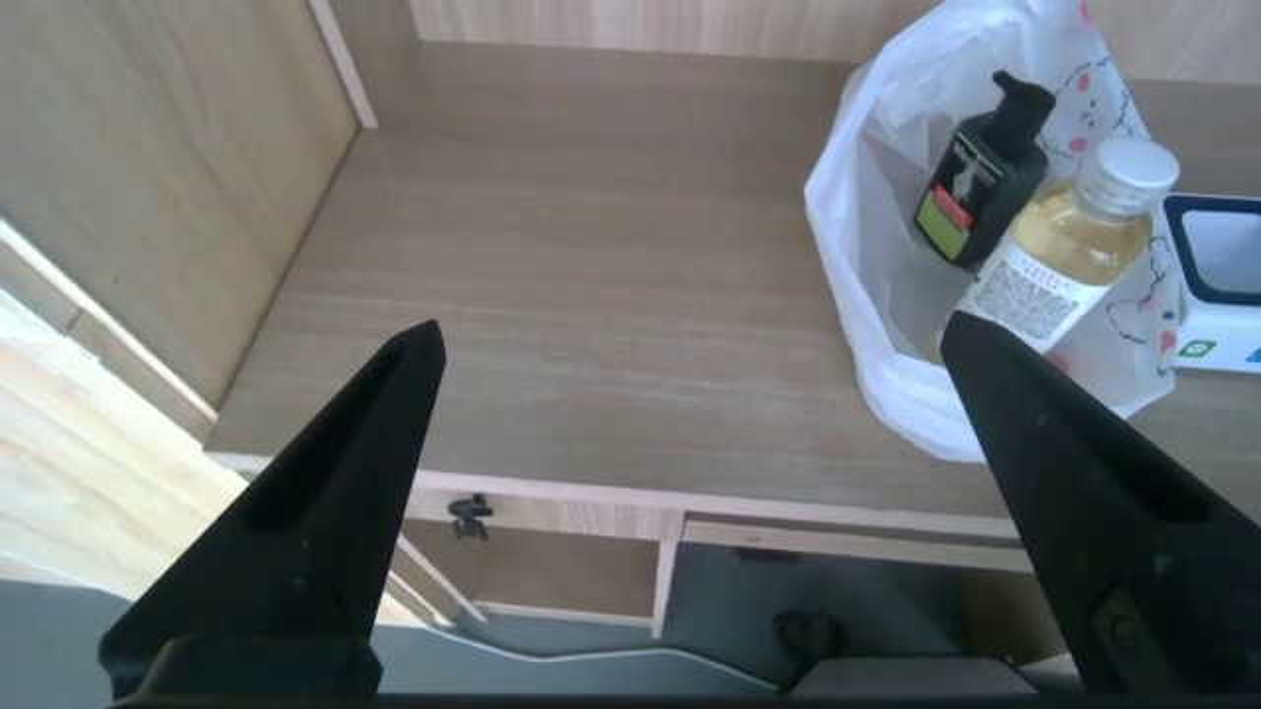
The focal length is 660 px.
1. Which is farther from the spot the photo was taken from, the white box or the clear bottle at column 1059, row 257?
the white box
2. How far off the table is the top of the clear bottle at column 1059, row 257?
17.2 centimeters
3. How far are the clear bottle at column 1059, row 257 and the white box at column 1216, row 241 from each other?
19.7 centimeters
